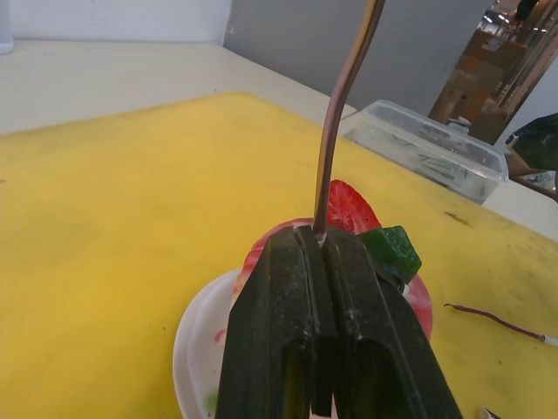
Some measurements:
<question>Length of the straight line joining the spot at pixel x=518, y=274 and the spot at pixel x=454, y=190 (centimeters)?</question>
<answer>Somewhere around 16.1 cm.</answer>
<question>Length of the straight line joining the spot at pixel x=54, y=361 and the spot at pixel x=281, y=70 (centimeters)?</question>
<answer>Somewhere around 80.0 cm.</answer>
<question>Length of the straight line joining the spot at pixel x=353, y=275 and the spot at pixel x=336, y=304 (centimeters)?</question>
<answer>Somewhere around 0.7 cm.</answer>
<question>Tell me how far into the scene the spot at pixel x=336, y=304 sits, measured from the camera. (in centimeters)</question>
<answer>Around 6.3 cm.</answer>
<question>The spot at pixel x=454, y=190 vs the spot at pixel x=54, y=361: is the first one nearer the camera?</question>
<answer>No.</answer>
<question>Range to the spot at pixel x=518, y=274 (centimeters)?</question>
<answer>Maybe 32.7 cm.</answer>
